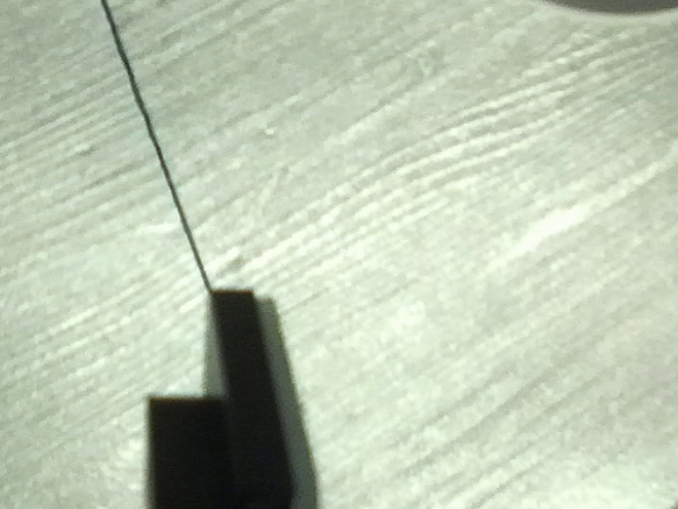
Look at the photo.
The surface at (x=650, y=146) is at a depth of 16 in.
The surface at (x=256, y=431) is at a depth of 5 in.
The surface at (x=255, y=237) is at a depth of 13 in.
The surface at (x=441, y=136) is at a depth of 14 in.
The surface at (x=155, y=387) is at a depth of 13 in.
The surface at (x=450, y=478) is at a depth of 16 in.
